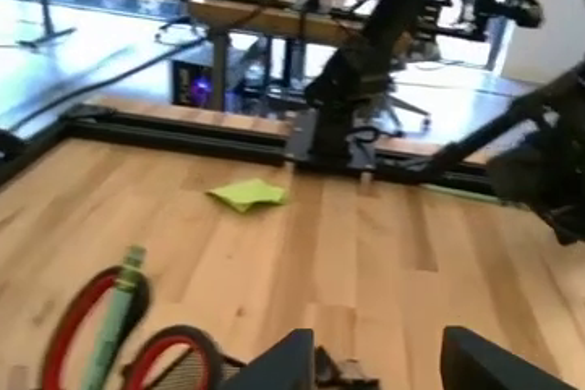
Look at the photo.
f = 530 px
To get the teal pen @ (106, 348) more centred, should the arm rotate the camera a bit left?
Yes
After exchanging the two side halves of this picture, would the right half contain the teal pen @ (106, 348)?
Yes
